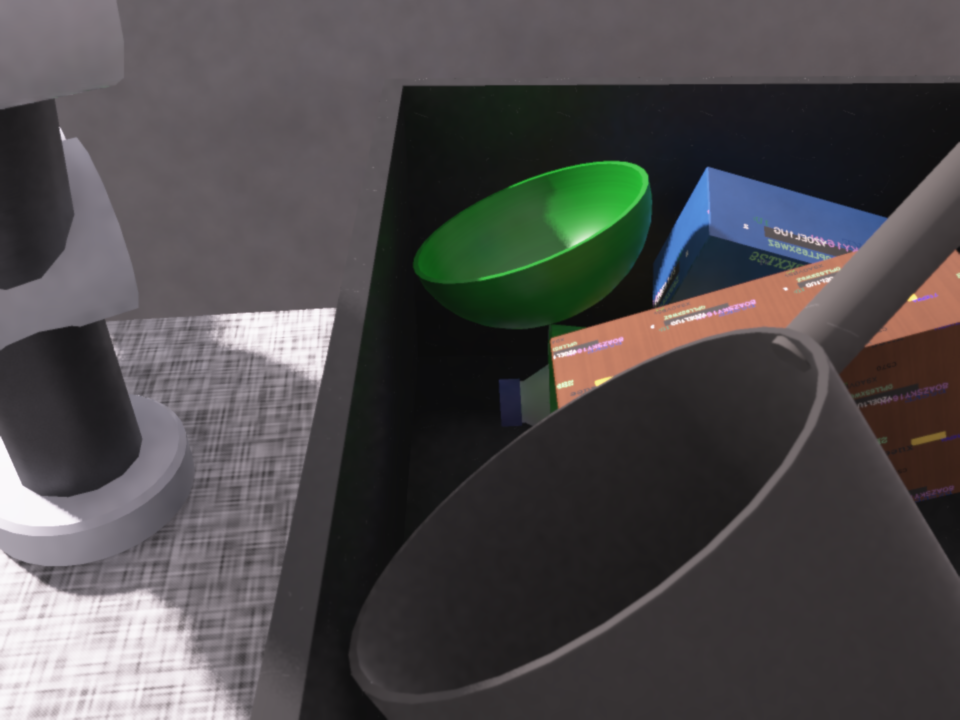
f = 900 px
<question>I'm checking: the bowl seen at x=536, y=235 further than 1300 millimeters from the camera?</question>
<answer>No</answer>
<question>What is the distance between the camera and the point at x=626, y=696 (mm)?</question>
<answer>Approximately 202 millimeters.</answer>
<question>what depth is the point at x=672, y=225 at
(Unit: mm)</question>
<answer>The depth is 638 millimeters.</answer>
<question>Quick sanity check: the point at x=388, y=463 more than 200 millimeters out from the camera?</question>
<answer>Yes</answer>
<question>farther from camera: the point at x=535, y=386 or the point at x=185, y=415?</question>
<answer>The point at x=185, y=415 is further away.</answer>
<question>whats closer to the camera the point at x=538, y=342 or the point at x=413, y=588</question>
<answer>The point at x=413, y=588, by the look of it.</answer>
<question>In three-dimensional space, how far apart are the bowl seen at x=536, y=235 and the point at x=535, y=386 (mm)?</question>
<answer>That's roughly 95 millimeters.</answer>
